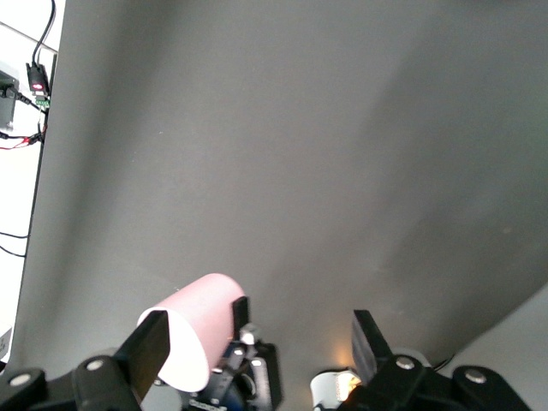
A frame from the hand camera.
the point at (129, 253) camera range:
88.6 cm
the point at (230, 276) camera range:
87.9 cm
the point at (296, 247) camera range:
81.0 cm
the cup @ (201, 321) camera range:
29.6 cm
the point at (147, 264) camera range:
89.4 cm
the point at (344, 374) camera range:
98.9 cm
